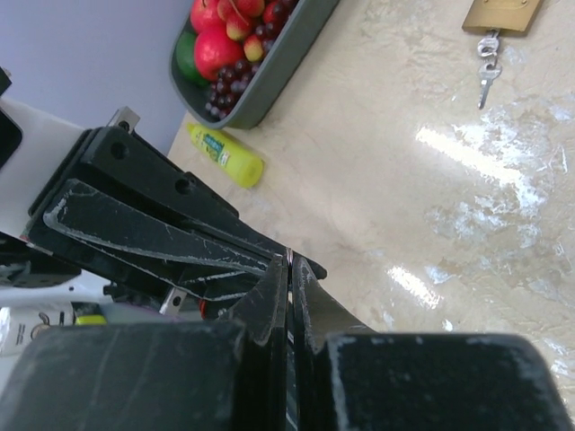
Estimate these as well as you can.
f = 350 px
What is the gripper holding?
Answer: Nothing that can be seen
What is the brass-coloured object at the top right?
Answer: A padlock
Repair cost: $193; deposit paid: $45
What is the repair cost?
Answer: The repair cost is $193.
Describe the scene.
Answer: A black robot gripper reaches over a shiny, pale beige surface. A dark bin of red and green fruit and dark grapes sits near the top, with a yellow-green bottle lying beside it. Keys hang from a brass-coloured padlock at the upper right.
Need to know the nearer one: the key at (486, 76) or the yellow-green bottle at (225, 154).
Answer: key
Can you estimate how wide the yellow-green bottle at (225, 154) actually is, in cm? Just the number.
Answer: 4.6
